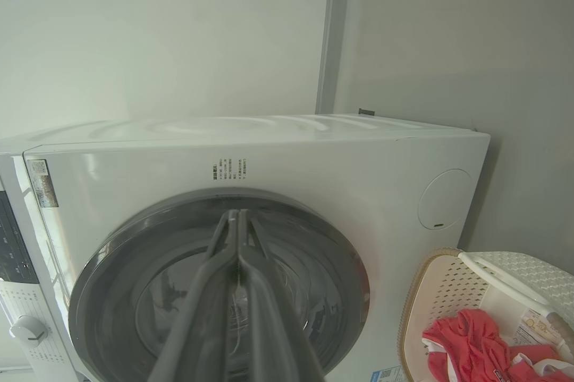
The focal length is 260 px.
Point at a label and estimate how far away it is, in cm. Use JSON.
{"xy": [229, 168], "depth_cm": 37.3}
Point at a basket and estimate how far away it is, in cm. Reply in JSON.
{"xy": [505, 283], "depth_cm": 30.0}
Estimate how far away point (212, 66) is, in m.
0.845
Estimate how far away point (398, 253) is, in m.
0.487
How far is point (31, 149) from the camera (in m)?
0.346
